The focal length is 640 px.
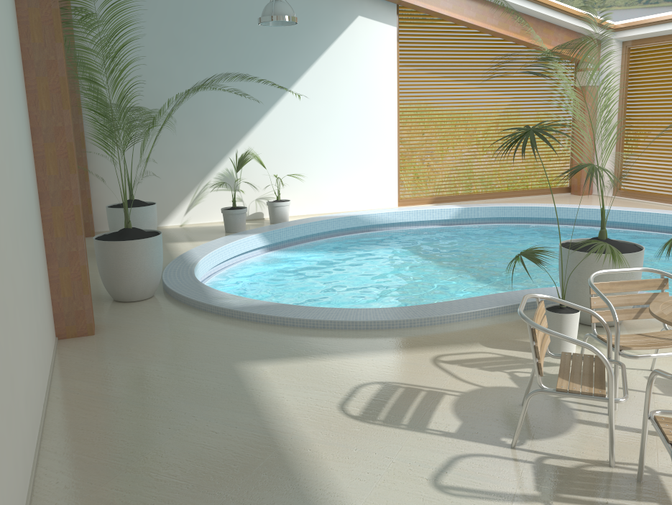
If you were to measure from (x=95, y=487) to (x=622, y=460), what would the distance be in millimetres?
2662

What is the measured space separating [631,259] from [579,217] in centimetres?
640

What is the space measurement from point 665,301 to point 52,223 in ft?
14.5

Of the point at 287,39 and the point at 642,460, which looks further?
the point at 287,39

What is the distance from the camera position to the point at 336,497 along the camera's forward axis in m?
3.03

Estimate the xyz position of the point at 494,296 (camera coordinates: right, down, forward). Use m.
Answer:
(1.47, 0.40, 5.94)

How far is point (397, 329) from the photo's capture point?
5347 mm

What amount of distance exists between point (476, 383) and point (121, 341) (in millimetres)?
2870

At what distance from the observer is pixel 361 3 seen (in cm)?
1107

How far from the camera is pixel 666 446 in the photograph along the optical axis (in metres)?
2.73

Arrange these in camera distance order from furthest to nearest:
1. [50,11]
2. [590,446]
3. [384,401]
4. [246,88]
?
[246,88]
[50,11]
[384,401]
[590,446]

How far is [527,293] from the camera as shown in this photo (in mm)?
6008

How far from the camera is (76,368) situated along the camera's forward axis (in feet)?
15.3

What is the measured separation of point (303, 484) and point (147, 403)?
1415 mm

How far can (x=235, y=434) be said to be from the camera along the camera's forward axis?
3645 millimetres

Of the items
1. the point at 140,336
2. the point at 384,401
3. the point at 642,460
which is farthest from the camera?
the point at 140,336

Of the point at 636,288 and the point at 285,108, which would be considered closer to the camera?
the point at 636,288

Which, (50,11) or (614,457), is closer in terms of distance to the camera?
(614,457)

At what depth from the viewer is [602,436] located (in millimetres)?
3525

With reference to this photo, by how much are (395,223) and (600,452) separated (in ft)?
26.8

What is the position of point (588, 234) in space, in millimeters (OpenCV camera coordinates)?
(4126, -288, 10403)

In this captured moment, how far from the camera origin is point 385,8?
1124 centimetres

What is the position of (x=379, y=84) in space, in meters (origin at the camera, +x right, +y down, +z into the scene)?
(0.79, -3.03, 11.47)
